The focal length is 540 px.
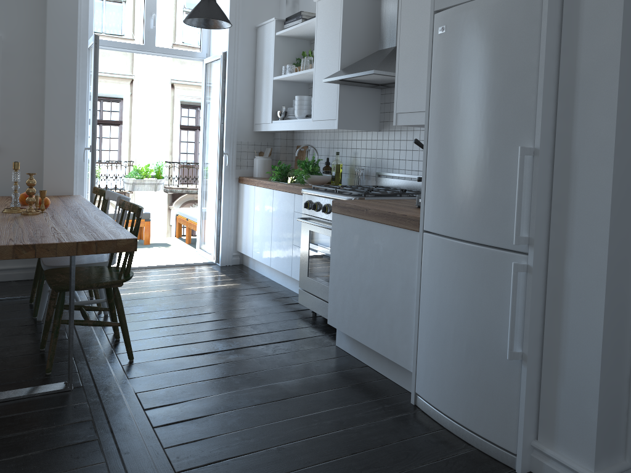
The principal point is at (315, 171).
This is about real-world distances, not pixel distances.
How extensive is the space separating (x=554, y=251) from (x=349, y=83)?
2343 millimetres

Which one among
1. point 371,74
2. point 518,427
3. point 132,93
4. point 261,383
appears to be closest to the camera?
point 518,427

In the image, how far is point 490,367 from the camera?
211 cm

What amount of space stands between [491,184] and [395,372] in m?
1.20

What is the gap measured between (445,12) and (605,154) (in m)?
0.93

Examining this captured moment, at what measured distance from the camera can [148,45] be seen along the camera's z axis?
532cm

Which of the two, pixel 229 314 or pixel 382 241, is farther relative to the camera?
pixel 229 314

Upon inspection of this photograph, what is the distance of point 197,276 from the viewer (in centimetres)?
484

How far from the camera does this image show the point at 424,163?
97.8 inches

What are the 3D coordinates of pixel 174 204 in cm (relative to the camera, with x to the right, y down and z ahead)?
(-349, 81, 1337)

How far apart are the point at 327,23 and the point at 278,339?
2.36 meters

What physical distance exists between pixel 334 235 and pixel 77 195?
2407 millimetres

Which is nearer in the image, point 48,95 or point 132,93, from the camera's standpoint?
point 48,95

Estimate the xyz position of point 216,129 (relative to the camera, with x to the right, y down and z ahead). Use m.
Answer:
(-2.71, -1.16, 14.88)

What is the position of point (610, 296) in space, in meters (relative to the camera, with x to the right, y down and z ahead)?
(0.99, 0.42, 1.82)

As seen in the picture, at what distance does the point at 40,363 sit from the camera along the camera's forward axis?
2.81m

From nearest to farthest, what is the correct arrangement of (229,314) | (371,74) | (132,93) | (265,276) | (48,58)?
(371,74)
(229,314)
(48,58)
(265,276)
(132,93)

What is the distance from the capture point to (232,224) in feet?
17.5

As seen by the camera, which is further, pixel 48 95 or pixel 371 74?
pixel 48 95

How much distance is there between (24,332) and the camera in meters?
3.26

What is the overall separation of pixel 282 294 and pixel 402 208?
1854mm

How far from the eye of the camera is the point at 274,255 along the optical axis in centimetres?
463

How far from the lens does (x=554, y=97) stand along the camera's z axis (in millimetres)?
1976
